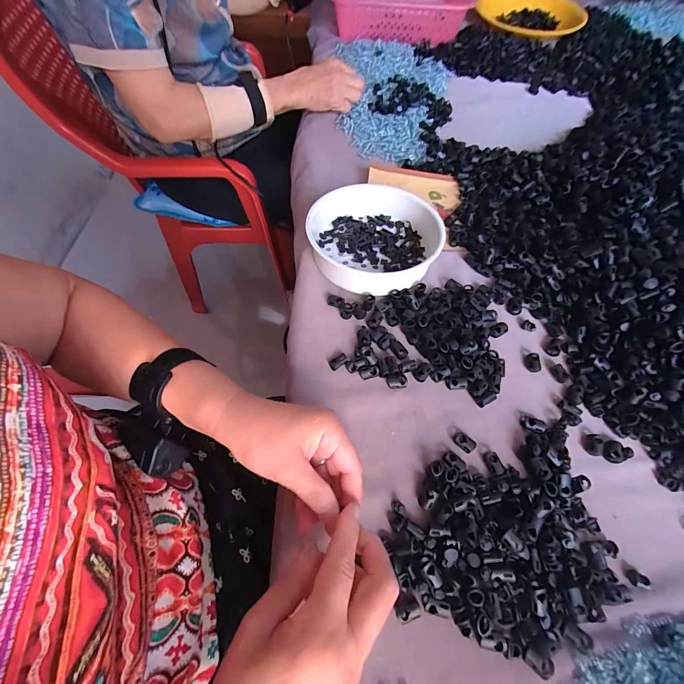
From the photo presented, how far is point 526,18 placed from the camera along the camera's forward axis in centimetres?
74.7

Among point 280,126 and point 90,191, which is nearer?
point 280,126

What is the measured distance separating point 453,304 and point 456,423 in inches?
5.42

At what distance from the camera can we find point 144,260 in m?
1.27

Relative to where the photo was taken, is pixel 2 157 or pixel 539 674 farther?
pixel 2 157

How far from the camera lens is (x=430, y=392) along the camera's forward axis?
338 mm

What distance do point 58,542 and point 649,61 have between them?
101.5 cm

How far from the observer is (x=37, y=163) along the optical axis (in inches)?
39.18

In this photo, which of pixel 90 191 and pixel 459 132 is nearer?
pixel 459 132

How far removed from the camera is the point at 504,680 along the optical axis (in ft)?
0.79

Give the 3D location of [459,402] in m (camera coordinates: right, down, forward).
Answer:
(0.123, 0.063, 0.334)

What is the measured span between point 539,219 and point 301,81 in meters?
0.43

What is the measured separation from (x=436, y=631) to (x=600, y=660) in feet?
0.41

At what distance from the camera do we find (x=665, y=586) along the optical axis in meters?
0.27

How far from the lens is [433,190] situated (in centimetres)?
48.2

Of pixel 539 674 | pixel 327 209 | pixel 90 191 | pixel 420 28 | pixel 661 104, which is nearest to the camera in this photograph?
pixel 539 674

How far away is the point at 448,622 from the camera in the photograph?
0.25 m

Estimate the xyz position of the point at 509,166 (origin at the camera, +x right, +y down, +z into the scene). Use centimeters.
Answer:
(24.7, -25.8, 47.0)

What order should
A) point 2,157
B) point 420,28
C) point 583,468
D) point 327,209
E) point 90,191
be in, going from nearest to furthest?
point 583,468
point 327,209
point 420,28
point 2,157
point 90,191

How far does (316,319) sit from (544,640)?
0.34 meters

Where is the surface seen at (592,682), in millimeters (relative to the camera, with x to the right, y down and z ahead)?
(187, 254, 238)

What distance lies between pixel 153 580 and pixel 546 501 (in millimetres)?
325

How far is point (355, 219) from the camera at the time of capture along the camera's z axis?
445 mm
